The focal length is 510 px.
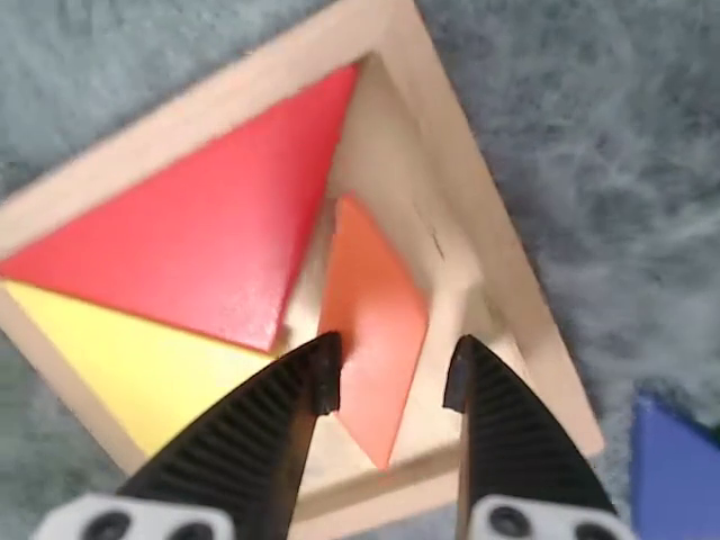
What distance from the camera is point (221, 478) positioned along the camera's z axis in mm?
82

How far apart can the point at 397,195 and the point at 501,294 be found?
0.033 metres

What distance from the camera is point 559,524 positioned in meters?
0.073

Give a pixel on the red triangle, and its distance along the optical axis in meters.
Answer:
[215, 254], 0.122 meters

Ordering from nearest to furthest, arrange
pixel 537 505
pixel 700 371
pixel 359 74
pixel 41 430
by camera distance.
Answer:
pixel 537 505, pixel 359 74, pixel 700 371, pixel 41 430

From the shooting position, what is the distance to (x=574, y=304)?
120 millimetres

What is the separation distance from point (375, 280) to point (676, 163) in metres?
0.069

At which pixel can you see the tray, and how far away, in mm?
(495, 259), 112 mm

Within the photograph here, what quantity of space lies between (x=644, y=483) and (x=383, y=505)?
71 millimetres

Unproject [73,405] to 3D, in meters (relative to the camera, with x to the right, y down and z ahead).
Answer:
(-0.085, 0.038, 0.145)

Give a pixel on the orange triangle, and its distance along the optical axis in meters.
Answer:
[377, 321], 0.127 meters

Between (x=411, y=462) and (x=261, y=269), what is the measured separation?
0.072 meters

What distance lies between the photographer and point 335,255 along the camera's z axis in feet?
0.398

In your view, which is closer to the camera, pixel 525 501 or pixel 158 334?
pixel 525 501

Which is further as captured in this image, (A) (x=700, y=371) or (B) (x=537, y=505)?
(A) (x=700, y=371)

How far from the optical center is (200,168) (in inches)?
4.50

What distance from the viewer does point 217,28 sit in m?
0.103

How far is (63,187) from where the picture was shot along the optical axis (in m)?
0.117

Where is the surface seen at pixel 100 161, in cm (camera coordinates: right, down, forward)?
(-6.0, -2.4, 11.3)

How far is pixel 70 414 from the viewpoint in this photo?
0.480ft
